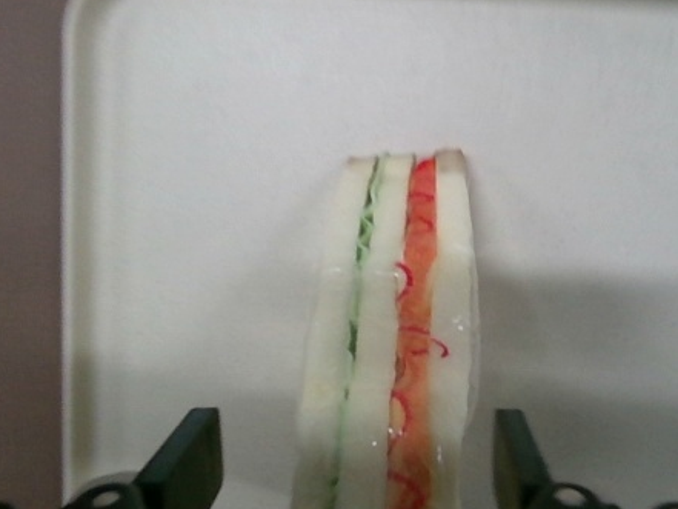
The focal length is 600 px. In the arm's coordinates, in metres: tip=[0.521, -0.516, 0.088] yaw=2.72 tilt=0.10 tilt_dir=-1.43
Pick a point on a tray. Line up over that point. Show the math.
Tray: pixel (675, 140)
Where the gripper would land: (361, 427)
Offset right in the picture ~ 0.114 m
Offset up in the picture ~ 0.083 m
Picture right, in the arm's axes = (cos(yaw), sin(yaw)) = (cos(2.72), sin(2.72)) = (-0.912, 0.409)
Picture up, in the arm's axes = (-sin(yaw), cos(yaw)) = (-0.409, -0.912)
Move = offset right * picture right + offset up * picture up = 0.114 * (-0.912, 0.409) + 0.083 * (-0.409, -0.912) = (-0.138, -0.029) m
Target = tip + move = (0.521, -0.516) + (-0.138, -0.029) = (0.383, -0.545) m
Length of the move = sqrt((-0.138)**2 + (-0.029)**2) = 0.141 m
Lined up already (within 0.02 m)? 0.141 >= 0.02, so no
